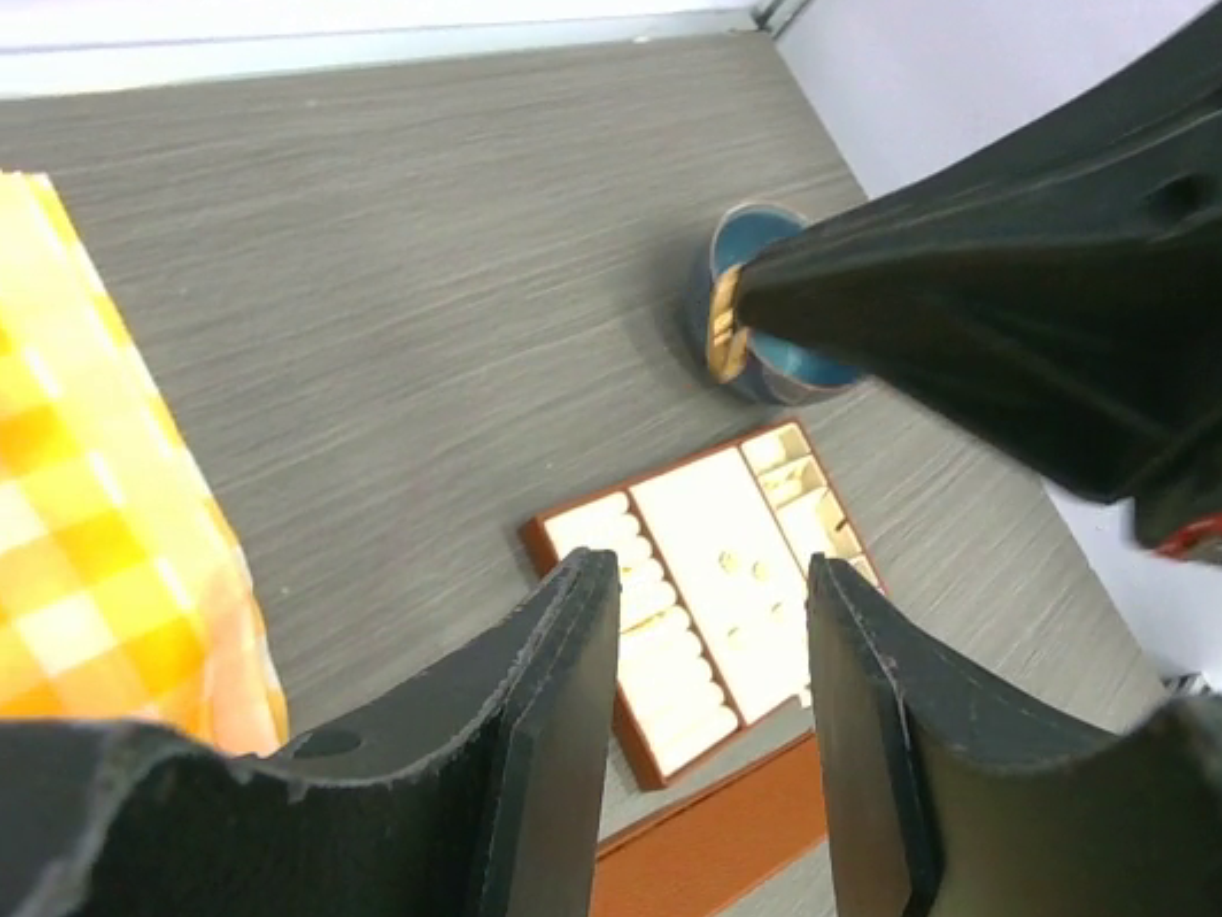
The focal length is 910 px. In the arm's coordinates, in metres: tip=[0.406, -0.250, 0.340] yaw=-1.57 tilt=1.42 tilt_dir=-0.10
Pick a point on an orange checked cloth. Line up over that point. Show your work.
Orange checked cloth: at (122, 589)
Where the gripper would land: (308, 809)
Gap right in the picture ≈ -0.089 m
Gap up in the picture ≈ 0.078 m
Picture right, in the arm's axes = (cos(yaw), sin(yaw)) = (cos(-1.57), sin(-1.57)) = (0.001, -1.000)
Picture up, in the arm's axes = (-sin(yaw), cos(yaw)) = (1.000, 0.001)
Move = gap right * picture right + gap up * picture up = -0.089 * (0.001, -1.000) + 0.078 * (1.000, 0.001) = (0.078, 0.089) m
Target = tip + move = (0.406, -0.250) + (0.078, 0.089) = (0.484, -0.161) m
Length of the move = sqrt(0.078^2 + 0.089^2) = 0.118 m
Lined up to begin with (within 0.02 m)? 0.118 >= 0.02, so no
